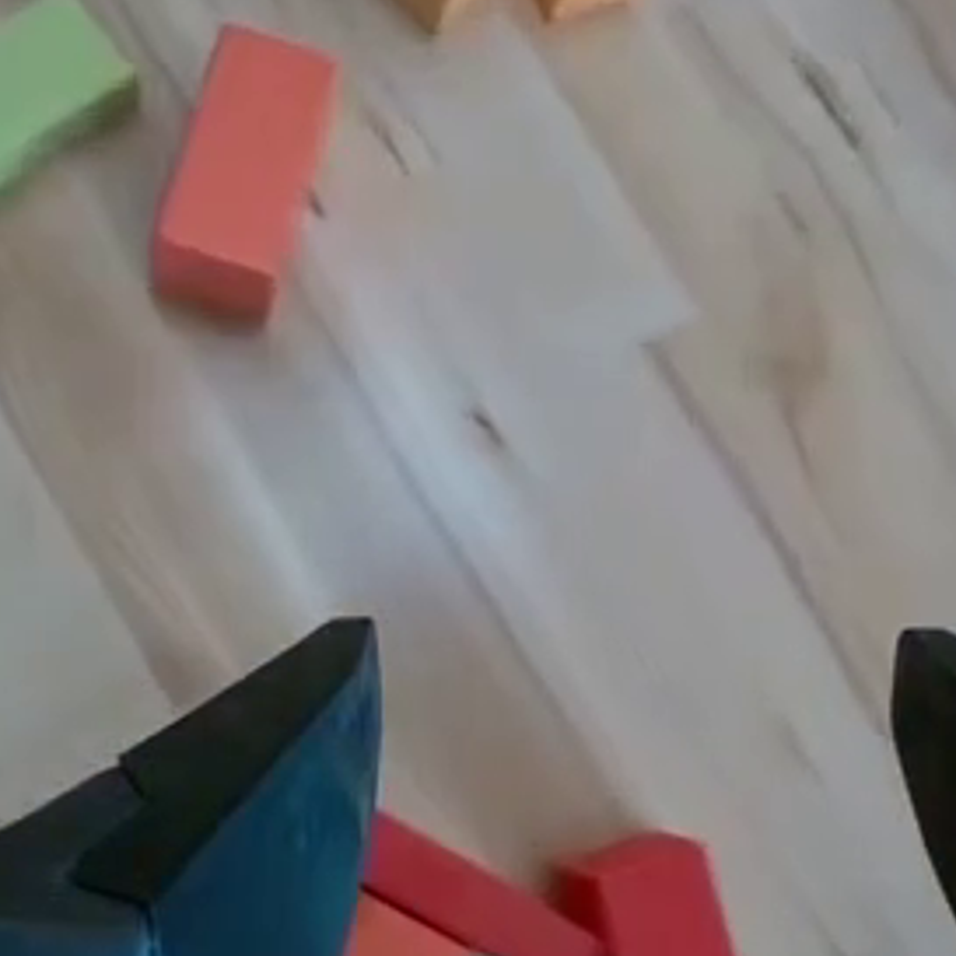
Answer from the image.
[request] For my lab report, what is the width of the orange block located at (225, 229)?
[reply] 2.9 cm
[request] What does the orange block located at (225, 229) measure lengthwise?
[reply] 6.8 cm
[request] Distance of the orange block located at (225, 229) from the lens?
[reply] 26.2 cm
